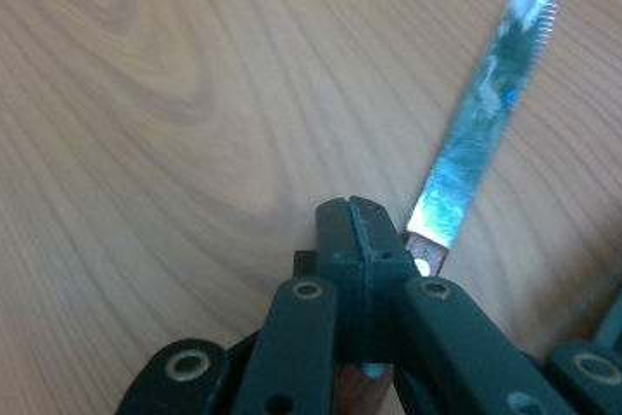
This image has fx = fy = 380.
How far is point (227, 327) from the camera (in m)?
0.11
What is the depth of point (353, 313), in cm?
7.5
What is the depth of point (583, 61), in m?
0.12
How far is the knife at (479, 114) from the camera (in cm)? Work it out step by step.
Real size ≈ 1.6 cm
Edges: (460, 106), (505, 127)
Size in the image = √((505 - 460)² + (127 - 106)²) = 50 px
Depth = focal length · real size / size in the image = 380 · 1.6 / 50 = 12.2 cm
